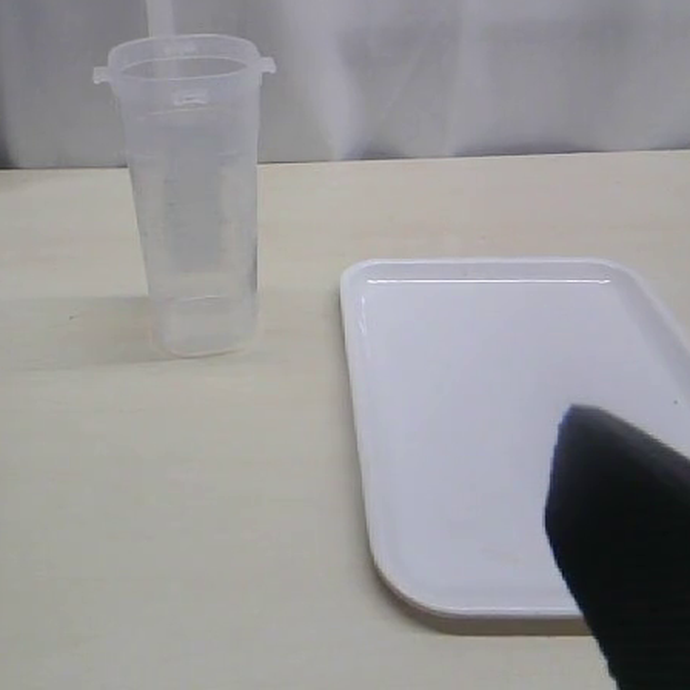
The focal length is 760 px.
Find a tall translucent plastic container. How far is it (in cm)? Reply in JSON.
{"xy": [188, 90], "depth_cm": 35.3}
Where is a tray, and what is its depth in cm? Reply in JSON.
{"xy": [472, 351], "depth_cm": 44.1}
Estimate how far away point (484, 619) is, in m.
0.298
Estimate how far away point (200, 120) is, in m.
0.363
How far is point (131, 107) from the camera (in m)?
0.366
